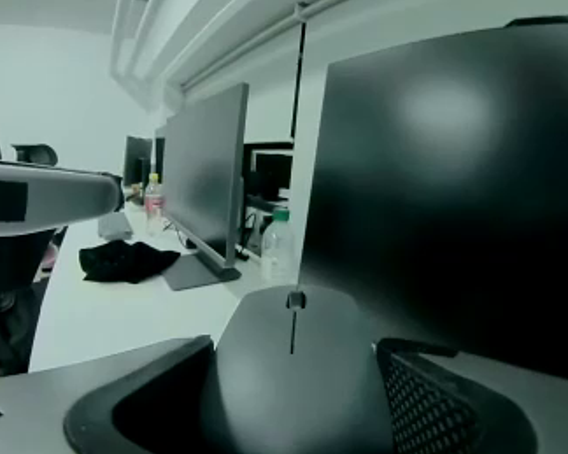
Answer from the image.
Question: Which is more close to camera, point (156, 253) or the mouse near (293, 418)?
Answer: the mouse near (293, 418)

Question: Say the depth of point (132, 62).
Answer: 2.083 meters

Question: How much extra distance from the camera does point (204, 51) have compared with point (258, 109)?
Answer: 0.194 meters

Question: Distance between point (204, 51) and the mouse near (293, 418) please
Answer: 1.912 meters

Question: Point (370, 295) vs point (463, 151): how much deeper into the scene is the first?
Answer: 0.077 meters

Question: Give me the range from the camera to point (369, 13).
Answer: 0.710 meters

